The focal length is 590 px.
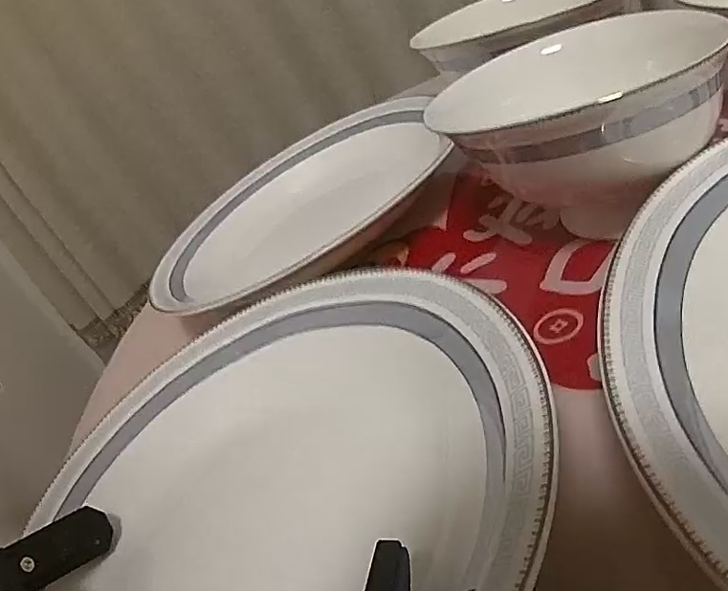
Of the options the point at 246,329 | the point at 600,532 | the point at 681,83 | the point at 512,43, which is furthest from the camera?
the point at 512,43

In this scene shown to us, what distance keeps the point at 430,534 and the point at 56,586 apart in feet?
0.471

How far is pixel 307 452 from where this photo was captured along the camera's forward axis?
0.558 feet

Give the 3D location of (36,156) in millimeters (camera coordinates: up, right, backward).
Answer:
(368, -796, -1251)

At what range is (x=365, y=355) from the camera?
0.178m

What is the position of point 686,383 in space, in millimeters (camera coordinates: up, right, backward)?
(-16, 65, -106)

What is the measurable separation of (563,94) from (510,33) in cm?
4.3

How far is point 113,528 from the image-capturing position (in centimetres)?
18.4

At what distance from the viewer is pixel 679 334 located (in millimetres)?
115

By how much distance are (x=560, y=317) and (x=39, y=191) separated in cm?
144.1

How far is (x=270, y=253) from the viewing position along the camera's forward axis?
0.346 m

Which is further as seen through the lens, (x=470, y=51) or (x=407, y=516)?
(x=470, y=51)

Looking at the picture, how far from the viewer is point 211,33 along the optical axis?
1.074 metres

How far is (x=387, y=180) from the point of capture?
34.3 cm

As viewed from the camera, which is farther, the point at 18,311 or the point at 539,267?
the point at 18,311

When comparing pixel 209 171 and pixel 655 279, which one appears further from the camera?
pixel 209 171

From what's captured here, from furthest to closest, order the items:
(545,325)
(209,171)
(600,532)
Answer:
1. (209,171)
2. (545,325)
3. (600,532)

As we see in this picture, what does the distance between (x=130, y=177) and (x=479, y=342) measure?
1.277 meters

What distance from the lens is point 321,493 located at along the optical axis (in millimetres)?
157

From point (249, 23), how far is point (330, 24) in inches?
6.30

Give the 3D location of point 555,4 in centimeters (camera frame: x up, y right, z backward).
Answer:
(17.8, 10.5, -30.7)

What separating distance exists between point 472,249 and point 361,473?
114mm

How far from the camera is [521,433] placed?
0.119 meters
